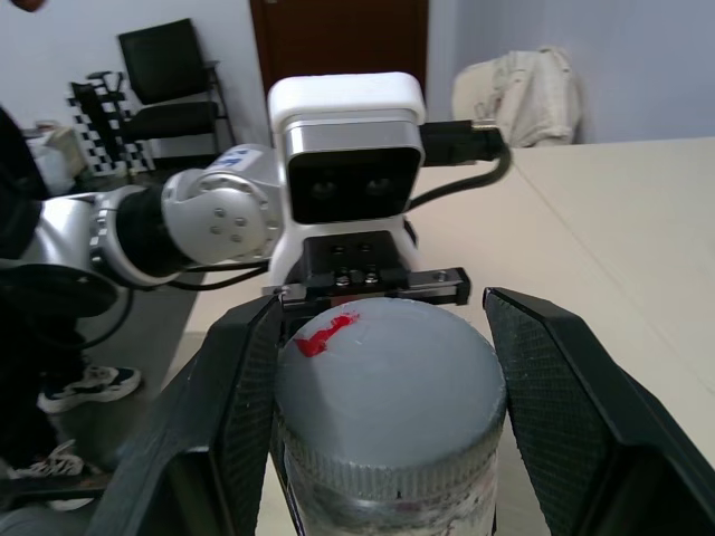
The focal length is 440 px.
Seen from the camera, the point at [197, 317] lies at a depth of 38.4 cm.
Seen from the camera, the point at [392, 494] lies at a depth of 7.5 cm.
Seen from the camera, the point at [291, 360] lies at a depth of 9.3 cm.
Seen from the camera, the point at [445, 469] lies at a depth of 7.5 cm.
Seen from the camera, the point at [169, 219] lies at a depth of 24.9 cm.
Seen from the camera, the point at [292, 299] lies at a depth of 15.1 cm.
The camera is separated from the point at [537, 128] by 108.4 cm.
